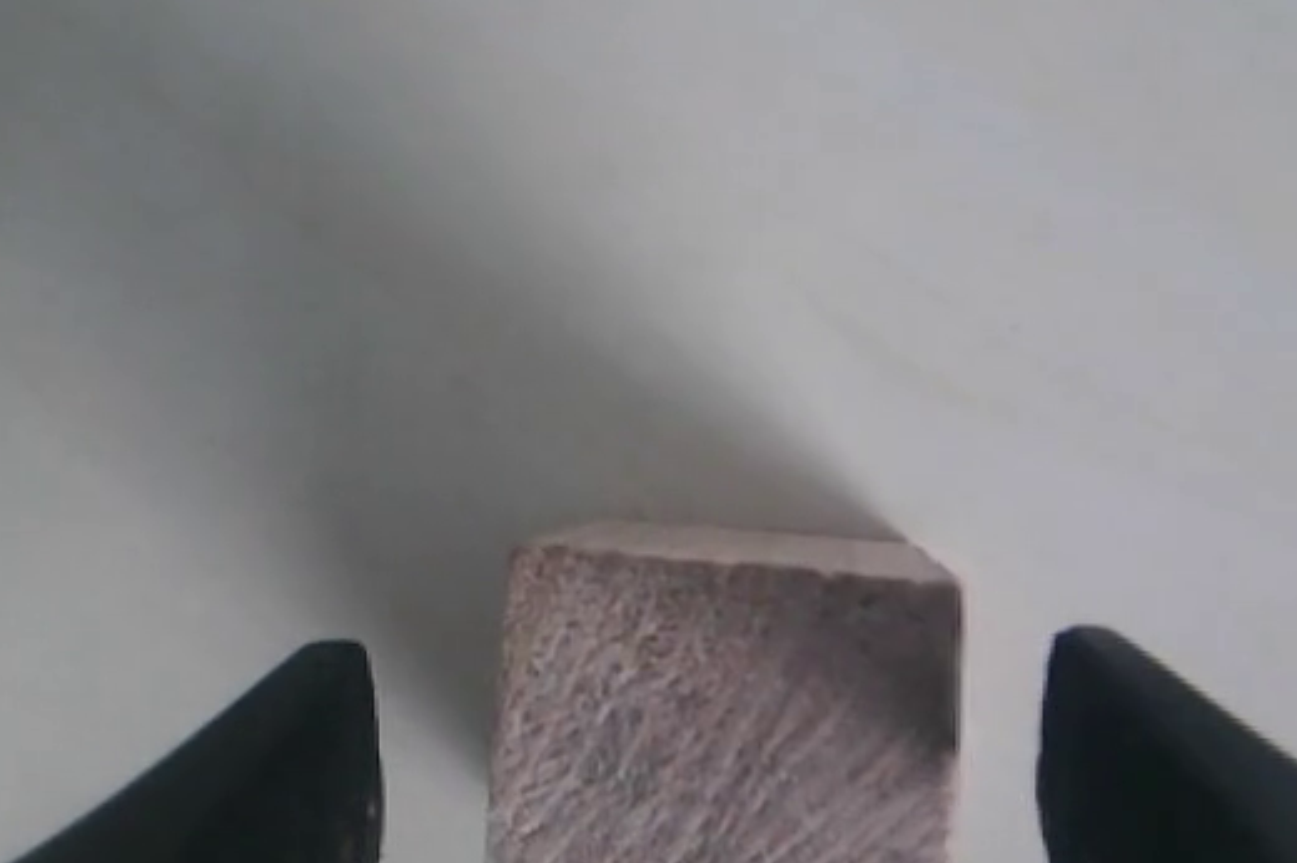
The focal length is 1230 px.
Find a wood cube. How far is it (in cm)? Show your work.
Pixel: (729, 742)
Opposite edges: (491, 768), (954, 796)
Apparent span = sqrt((954 - 491)^2 + (796 - 768)^2) = 464 px
Real span: about 4.9 cm
Depth = focal length * real span / apparent span = 1230 * 4.9 / 464 = 13.0 cm
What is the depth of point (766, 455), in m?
0.18
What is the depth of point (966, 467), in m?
0.18
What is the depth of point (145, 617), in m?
0.19
